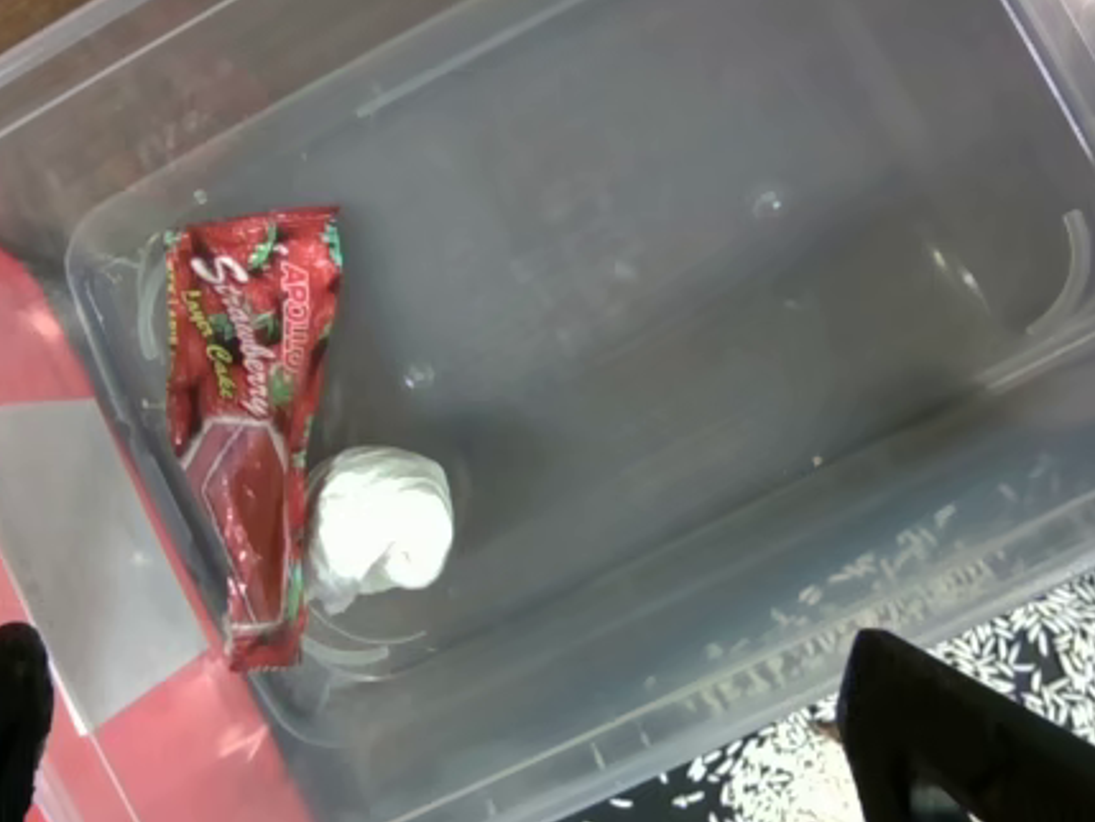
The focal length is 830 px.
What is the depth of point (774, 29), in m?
0.259
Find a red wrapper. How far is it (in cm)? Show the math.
Pixel: (256, 264)
Opposite edges: (253, 219), (260, 668)
Size in the image = sqrt((260 - 253)^2 + (668 - 219)^2) = 449 px
Actual size: about 13.5 cm
Distance from the camera = focal length * actual size / size in the image = 830 * 13.5 / 449 = 25.0 cm
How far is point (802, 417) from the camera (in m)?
0.256
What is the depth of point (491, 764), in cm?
18.4
